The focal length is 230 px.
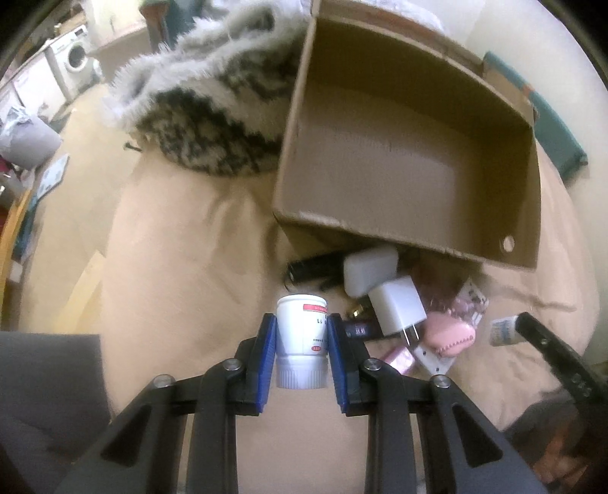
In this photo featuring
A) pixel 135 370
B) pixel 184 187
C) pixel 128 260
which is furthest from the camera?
pixel 184 187

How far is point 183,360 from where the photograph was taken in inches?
6.53

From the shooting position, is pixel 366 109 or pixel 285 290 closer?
pixel 285 290

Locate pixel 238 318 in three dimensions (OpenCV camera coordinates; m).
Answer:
(-0.052, 0.050, 0.185)

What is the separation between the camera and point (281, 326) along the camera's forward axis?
11.0cm

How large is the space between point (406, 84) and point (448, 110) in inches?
2.71

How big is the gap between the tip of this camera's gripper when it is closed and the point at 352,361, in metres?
0.053

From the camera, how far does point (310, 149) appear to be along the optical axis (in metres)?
0.229

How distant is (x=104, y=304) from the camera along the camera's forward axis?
6.69 inches

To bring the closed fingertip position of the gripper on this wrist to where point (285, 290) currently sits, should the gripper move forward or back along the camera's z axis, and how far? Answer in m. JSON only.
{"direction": "forward", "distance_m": 0.069}

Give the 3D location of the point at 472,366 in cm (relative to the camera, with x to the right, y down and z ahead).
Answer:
(19.3, 12.2, 19.2)

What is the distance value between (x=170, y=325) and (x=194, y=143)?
19.1 cm

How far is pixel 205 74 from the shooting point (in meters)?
0.178

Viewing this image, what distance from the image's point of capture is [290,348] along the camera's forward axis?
10.2 centimetres

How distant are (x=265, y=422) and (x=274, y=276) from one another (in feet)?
0.416

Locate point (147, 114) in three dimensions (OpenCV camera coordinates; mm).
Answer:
(-185, -173, 195)

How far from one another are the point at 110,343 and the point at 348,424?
9.15 inches

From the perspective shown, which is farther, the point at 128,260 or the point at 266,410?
the point at 128,260

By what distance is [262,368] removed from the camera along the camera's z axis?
79 mm

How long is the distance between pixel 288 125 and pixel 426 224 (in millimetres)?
192

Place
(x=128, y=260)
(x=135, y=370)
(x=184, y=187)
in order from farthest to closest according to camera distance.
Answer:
(x=184, y=187)
(x=128, y=260)
(x=135, y=370)

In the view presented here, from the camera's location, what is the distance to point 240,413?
0.215ft

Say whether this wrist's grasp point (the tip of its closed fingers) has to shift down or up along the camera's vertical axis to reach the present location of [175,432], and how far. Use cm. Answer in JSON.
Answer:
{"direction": "down", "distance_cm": 2.3}

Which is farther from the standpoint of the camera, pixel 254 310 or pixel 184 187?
pixel 184 187

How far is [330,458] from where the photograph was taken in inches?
5.85

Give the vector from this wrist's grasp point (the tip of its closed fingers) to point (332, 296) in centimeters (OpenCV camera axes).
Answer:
(2.7, -0.2, 7.3)
